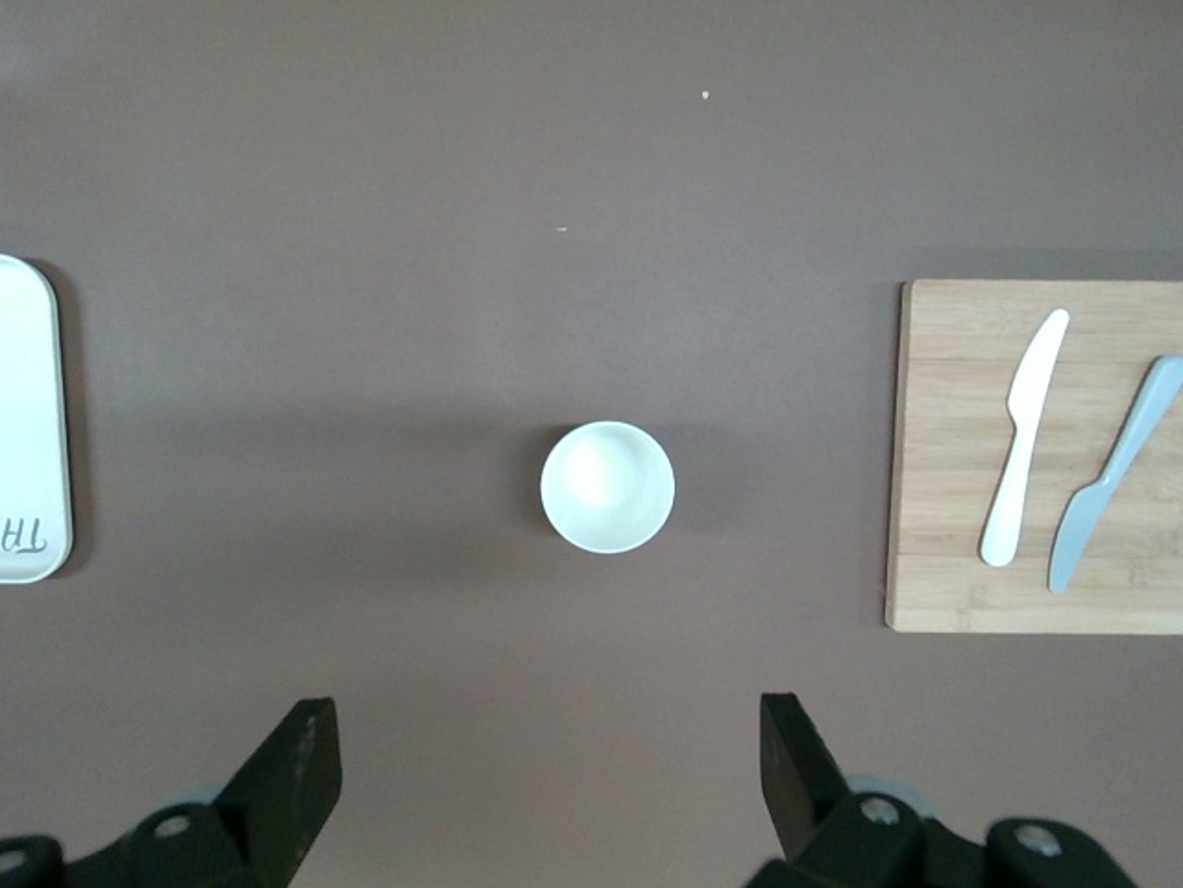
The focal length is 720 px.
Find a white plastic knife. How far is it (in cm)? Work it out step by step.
Location: (1032, 378)
Edge pixels: (991, 565), (1049, 314)
Size in the image = sqrt((1049 - 991)^2 + (565 - 314)^2) = 258 px
Actual size ≈ 16.9 cm
Distance from the camera = focal length * actual size / size in the image = 720 * 16.9 / 258 = 47.2 cm
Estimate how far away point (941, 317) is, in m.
0.462
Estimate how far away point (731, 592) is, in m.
0.497
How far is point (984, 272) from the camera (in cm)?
47.4
